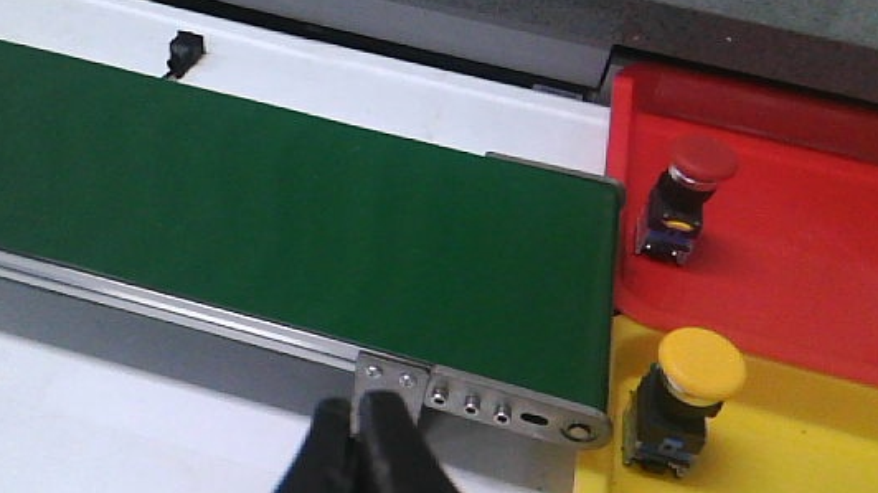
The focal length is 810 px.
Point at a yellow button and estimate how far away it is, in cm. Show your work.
Location: (702, 365)
Edges: (690, 327), (715, 402)
Size in pixels = √((715 - 690)² + (402 - 327)²) = 79 px
Actual size ≈ 3.6 cm
Depth = focal length × actual size / size in pixels = 810 × 3.6 / 79 = 36.9 cm
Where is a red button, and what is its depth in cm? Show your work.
Location: (702, 157)
Edges: (672, 158), (736, 158)
Size in pixels = 736 - 672 = 64 px
Actual size ≈ 3.5 cm
Depth = focal length × actual size / size in pixels = 810 × 3.5 / 64 = 44.3 cm
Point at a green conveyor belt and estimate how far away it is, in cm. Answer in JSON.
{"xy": [380, 241], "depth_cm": 40.8}
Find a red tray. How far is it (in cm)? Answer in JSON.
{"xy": [786, 269], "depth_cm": 50.8}
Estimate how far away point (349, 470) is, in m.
0.090
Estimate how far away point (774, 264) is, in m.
0.511
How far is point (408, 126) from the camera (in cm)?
58.2
